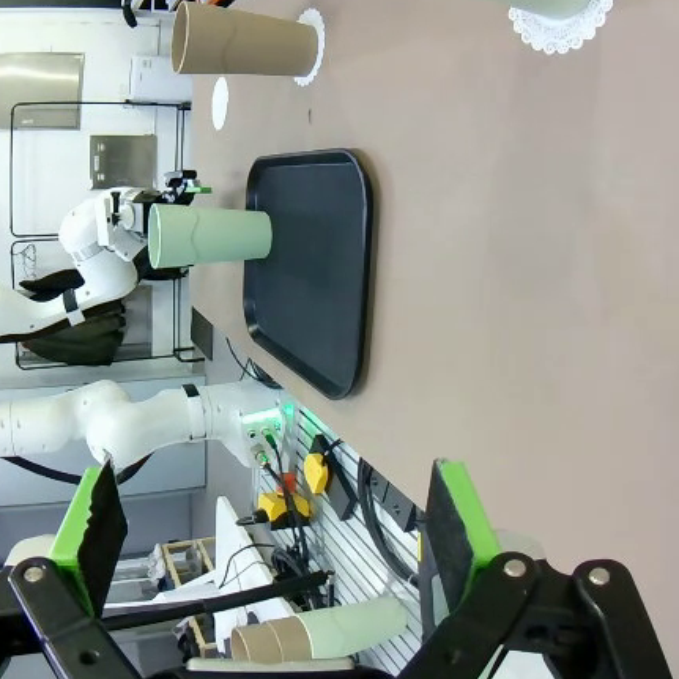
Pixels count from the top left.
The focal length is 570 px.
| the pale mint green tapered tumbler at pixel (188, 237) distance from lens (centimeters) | 71.7 |
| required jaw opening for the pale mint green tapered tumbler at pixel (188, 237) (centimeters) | 7.1 |
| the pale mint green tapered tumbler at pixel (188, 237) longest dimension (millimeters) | 165 |
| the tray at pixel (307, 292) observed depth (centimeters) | 67.7 |
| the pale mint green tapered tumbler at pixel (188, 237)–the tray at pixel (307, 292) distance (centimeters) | 17.0 |
